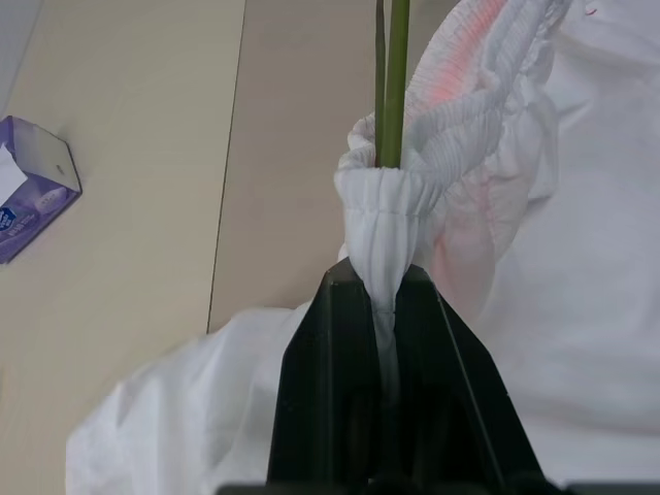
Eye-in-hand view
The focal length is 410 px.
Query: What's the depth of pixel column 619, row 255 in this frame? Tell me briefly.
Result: Depth: 19.1cm.
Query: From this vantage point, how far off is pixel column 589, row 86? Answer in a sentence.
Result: That's 21.6cm.
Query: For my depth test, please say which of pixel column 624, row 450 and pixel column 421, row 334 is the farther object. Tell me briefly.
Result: Looks like pixel column 624, row 450.
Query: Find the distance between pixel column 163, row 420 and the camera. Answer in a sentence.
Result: I'd say 23.4cm.
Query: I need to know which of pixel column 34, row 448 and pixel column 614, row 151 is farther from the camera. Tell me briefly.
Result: Pixel column 34, row 448, by depth.
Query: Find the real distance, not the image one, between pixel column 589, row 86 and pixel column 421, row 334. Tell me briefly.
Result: About 22.3cm, straight-line.
